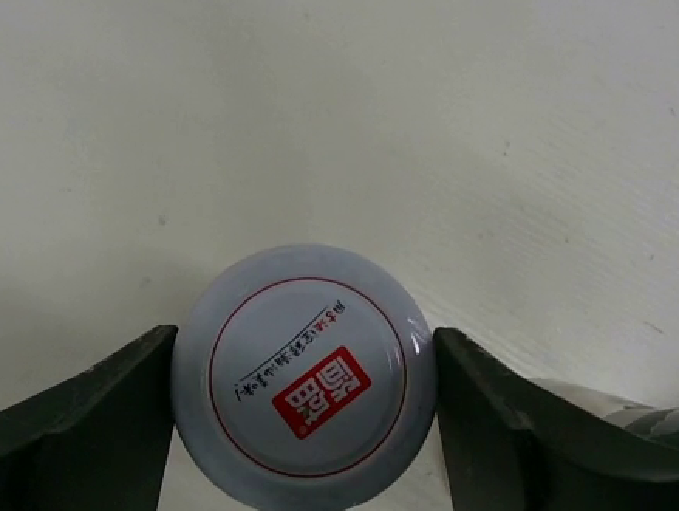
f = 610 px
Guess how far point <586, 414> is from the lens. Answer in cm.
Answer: 8.8
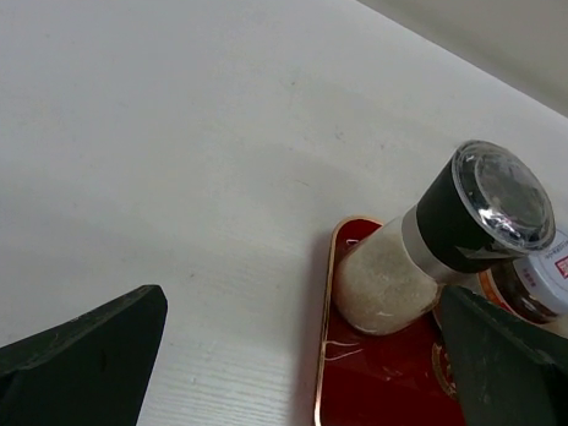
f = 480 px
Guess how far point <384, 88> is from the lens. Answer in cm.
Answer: 45.9
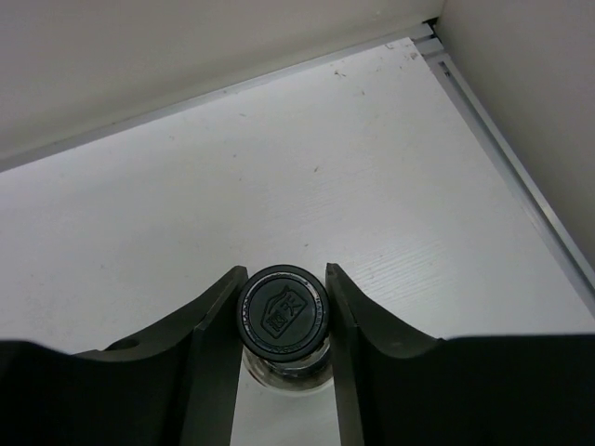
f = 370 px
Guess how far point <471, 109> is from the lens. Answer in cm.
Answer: 44.1
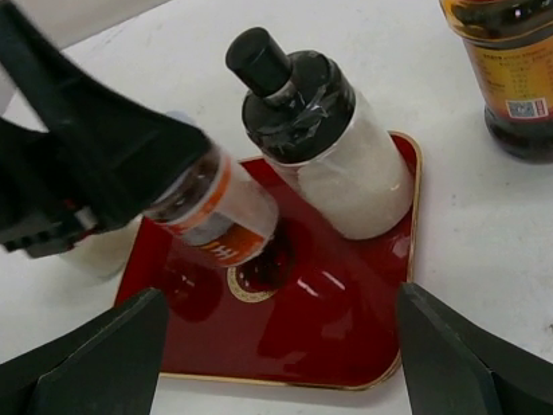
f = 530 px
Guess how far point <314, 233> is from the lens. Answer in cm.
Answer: 35.9
